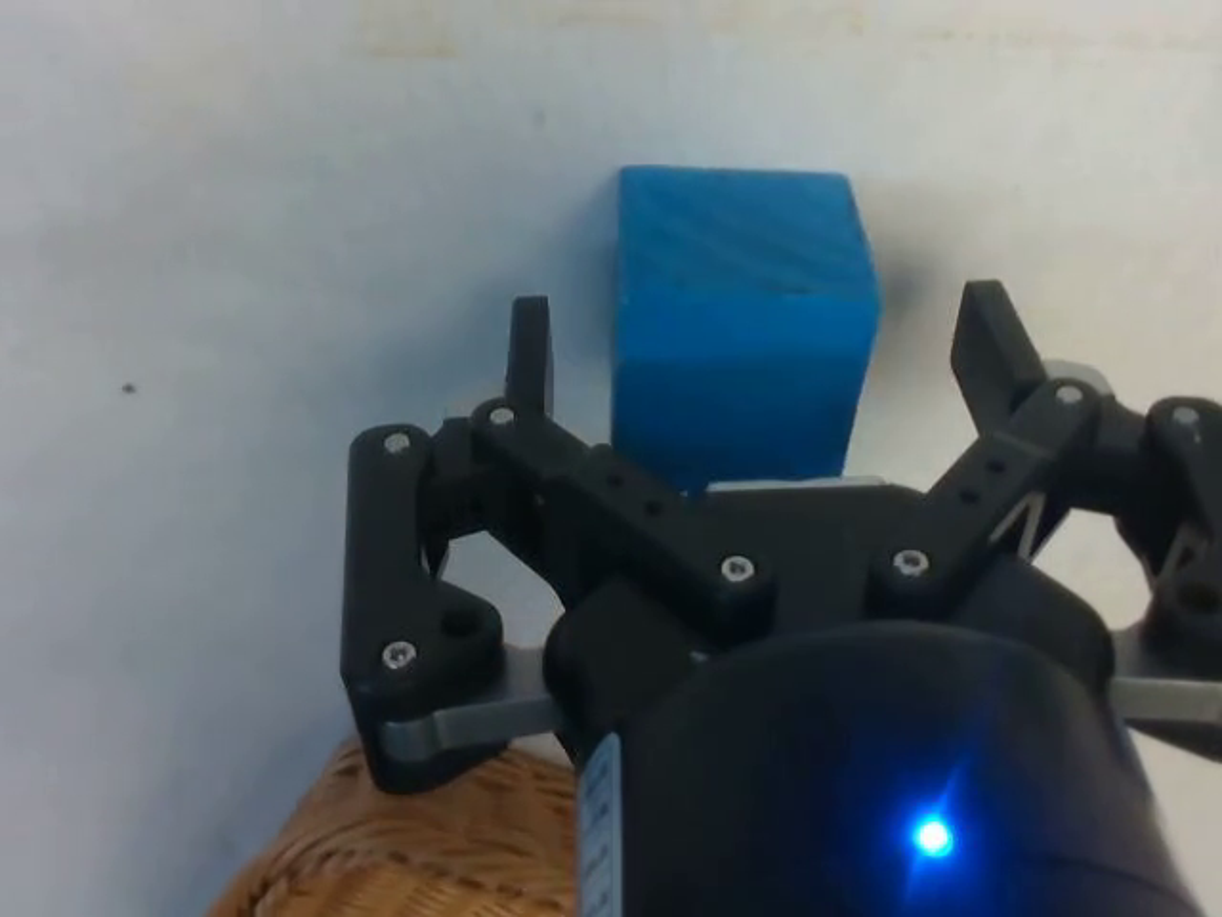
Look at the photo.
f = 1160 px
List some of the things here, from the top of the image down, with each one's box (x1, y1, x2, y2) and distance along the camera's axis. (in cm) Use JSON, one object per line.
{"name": "blue wooden block", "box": [613, 166, 880, 489], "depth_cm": 21.0}
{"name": "brown wicker basket", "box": [210, 745, 575, 917], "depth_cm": 32.6}

